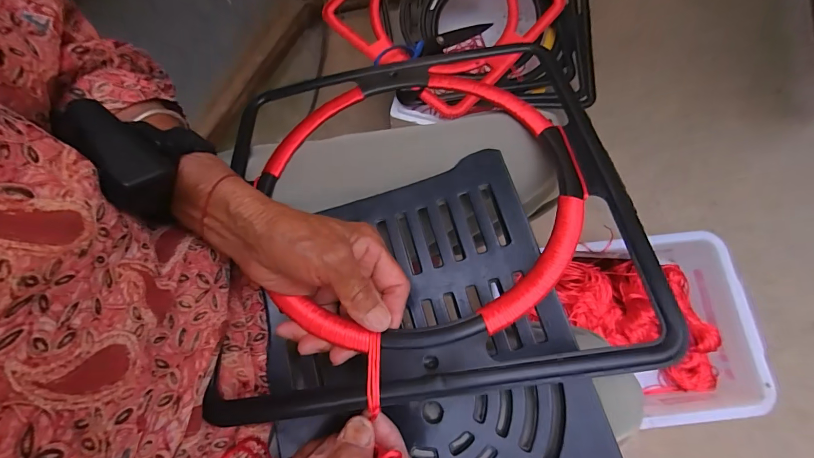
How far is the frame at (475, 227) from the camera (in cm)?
31.9
